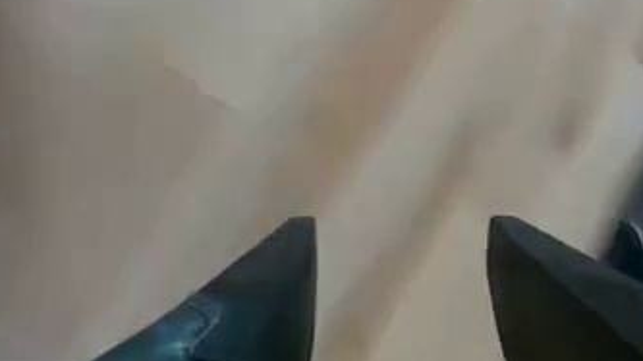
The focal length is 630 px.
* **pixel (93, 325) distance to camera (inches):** 7
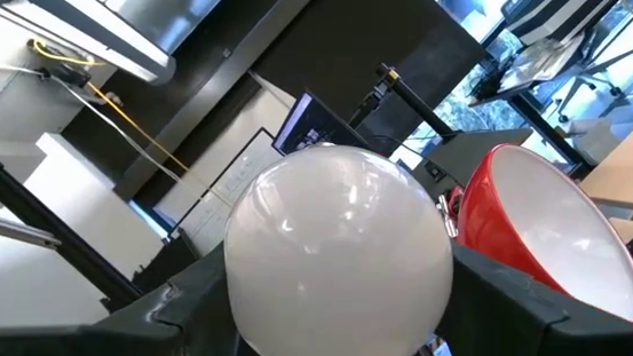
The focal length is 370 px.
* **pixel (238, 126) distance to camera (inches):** 131
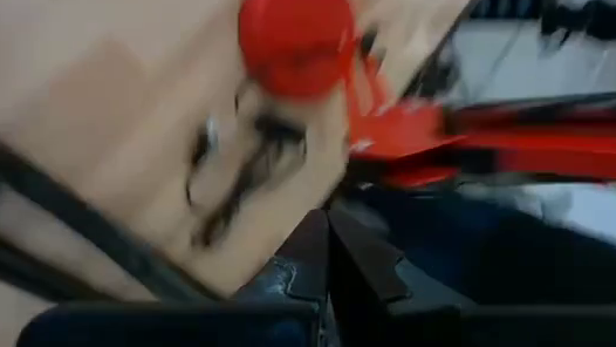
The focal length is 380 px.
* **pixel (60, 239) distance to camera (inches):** 12
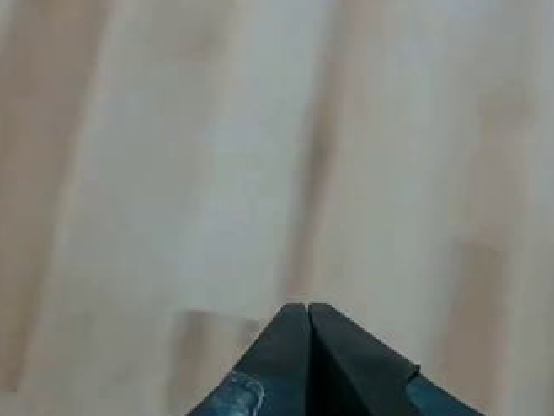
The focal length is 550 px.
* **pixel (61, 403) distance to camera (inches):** 6
